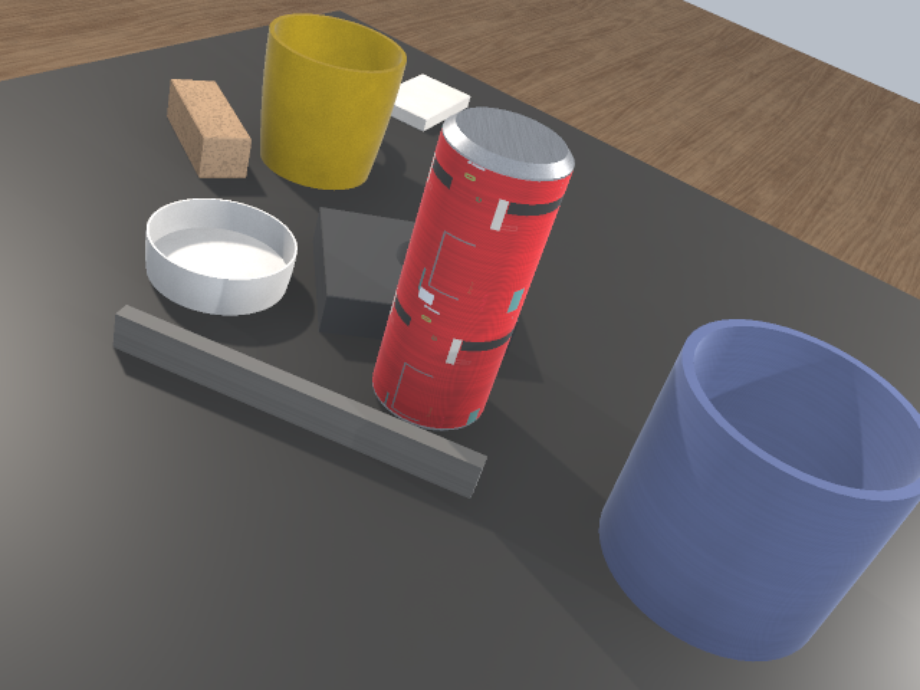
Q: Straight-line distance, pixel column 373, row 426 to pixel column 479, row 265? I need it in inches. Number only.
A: 3
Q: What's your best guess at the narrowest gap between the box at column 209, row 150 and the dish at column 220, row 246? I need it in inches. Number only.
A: 2
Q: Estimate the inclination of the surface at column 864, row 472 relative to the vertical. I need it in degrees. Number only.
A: 1
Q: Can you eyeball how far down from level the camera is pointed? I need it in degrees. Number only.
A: 35
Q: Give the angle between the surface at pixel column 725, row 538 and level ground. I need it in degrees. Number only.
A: 90
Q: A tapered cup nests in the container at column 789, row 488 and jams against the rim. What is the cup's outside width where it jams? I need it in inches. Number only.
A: 4
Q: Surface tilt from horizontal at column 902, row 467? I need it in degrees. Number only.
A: 90
